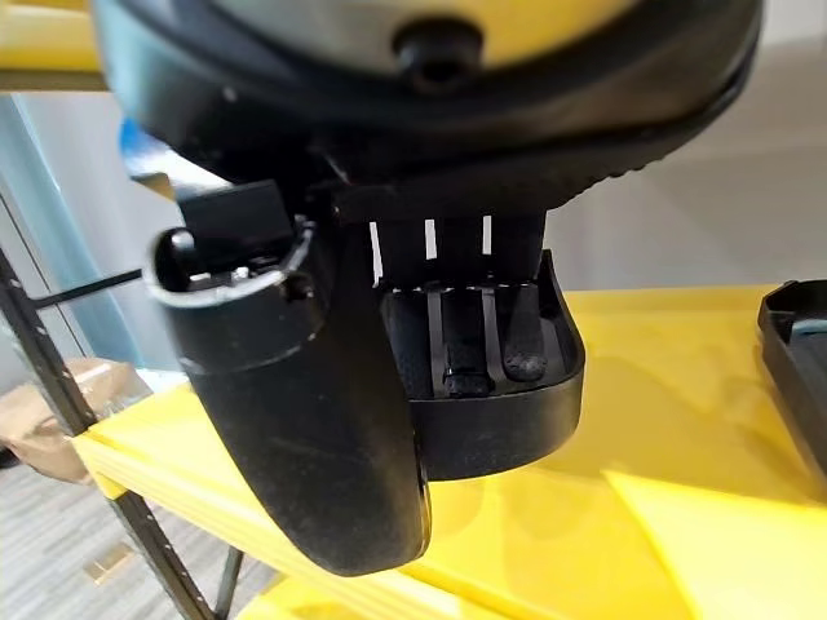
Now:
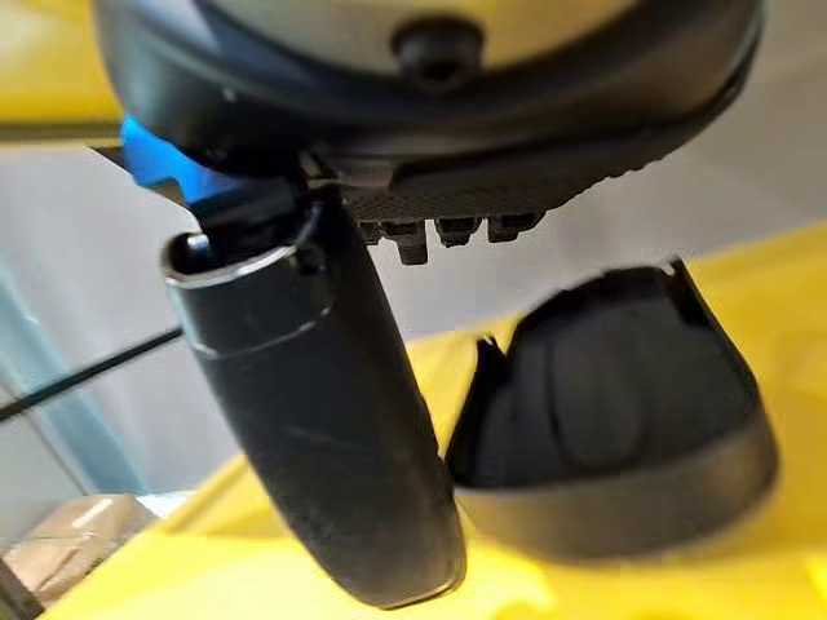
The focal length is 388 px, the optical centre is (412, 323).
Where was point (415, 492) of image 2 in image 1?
on the gripper
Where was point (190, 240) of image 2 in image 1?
on the gripper
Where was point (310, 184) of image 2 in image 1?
on the gripper
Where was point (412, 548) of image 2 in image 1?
on the gripper
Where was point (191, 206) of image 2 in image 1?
on the gripper
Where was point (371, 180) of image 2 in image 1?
on the gripper
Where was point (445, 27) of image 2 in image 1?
on the gripper
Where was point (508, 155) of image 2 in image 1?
on the gripper
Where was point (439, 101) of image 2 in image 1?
on the gripper
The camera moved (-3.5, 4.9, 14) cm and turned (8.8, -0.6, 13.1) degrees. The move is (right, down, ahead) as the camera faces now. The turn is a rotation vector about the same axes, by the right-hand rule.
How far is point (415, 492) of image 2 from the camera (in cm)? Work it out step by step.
Match in image 1: it moves with the camera, so can't triangulate
Depth ≈ 7.4 cm
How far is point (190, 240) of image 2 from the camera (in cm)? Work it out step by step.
Match in image 1: it moves with the camera, so can't triangulate
Depth ≈ 5.6 cm
